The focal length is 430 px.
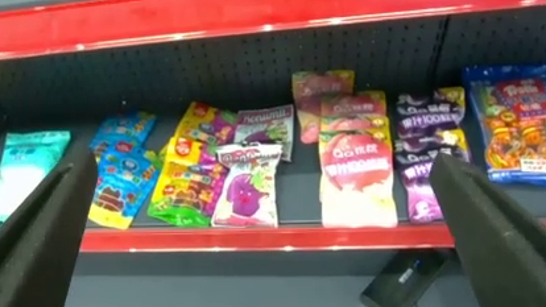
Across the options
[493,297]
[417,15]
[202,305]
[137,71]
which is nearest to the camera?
[493,297]

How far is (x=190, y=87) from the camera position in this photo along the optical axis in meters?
0.828

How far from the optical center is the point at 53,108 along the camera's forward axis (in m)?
0.857

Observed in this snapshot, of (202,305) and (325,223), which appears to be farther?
(202,305)

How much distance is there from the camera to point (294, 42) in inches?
30.02

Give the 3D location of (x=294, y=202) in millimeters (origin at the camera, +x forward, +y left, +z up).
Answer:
(692, -35, -80)

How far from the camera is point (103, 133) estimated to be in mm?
781

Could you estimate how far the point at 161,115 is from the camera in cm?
83.5

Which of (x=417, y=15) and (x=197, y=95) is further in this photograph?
(x=197, y=95)

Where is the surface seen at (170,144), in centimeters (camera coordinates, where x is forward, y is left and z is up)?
(76.0, 18.1, 1.5)

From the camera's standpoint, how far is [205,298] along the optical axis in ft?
3.219

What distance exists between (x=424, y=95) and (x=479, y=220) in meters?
0.720

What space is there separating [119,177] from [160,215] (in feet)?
0.376

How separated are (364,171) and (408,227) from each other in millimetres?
105

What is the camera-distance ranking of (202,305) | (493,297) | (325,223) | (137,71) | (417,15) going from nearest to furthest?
1. (493,297)
2. (417,15)
3. (325,223)
4. (137,71)
5. (202,305)

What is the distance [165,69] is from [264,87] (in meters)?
0.187

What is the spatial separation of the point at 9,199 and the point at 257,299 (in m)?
0.557

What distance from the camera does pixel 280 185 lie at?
717 millimetres

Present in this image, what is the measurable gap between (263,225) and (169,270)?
470mm

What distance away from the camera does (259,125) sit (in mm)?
786

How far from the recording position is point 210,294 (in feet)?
3.229

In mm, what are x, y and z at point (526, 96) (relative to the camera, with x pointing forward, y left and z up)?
(738, -405, 88)

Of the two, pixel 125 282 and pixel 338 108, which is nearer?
pixel 338 108
